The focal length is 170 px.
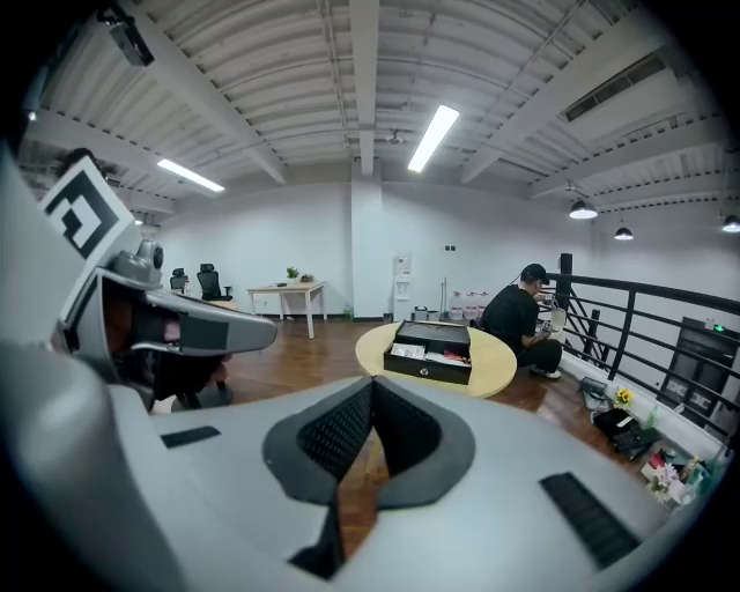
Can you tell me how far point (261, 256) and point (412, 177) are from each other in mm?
3296

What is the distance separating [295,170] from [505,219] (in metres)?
4.353

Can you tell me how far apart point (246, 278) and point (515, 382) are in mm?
4561

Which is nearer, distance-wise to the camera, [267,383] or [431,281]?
[267,383]

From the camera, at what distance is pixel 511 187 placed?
9.245ft

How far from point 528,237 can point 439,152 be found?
2623mm

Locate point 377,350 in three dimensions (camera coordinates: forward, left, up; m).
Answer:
(0.602, -0.022, -0.203)

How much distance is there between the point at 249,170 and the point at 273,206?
3.031ft

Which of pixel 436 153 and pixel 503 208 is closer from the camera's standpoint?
pixel 436 153

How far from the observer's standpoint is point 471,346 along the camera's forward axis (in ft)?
1.960

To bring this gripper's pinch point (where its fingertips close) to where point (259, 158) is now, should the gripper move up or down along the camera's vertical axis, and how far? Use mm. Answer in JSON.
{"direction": "up", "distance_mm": 2103}

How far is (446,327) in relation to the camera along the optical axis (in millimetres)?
608

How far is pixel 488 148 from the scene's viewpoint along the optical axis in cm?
187.0

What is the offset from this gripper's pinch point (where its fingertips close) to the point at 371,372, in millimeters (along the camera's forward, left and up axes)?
(356, -8, -168)

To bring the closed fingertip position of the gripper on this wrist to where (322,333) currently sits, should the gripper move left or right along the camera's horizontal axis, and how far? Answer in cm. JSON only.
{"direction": "left", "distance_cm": 75.8}

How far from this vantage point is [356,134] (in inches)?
79.65

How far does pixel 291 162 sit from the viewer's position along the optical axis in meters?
2.610

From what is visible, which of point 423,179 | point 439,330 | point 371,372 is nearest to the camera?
point 371,372

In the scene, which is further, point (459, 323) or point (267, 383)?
point (459, 323)

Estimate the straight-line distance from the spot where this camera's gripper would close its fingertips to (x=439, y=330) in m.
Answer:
0.551

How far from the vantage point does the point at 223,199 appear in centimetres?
290.3

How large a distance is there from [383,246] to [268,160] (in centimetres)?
241.8

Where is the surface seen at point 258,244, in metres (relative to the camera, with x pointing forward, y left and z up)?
(3.107, 2.278, 0.991)

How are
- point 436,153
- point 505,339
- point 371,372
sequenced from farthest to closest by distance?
point 436,153 > point 505,339 > point 371,372

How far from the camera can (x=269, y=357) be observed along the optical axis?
182.4 cm

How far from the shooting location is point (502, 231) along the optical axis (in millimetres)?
2996

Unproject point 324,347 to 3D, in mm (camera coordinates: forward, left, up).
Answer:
(2159, 607, -694)
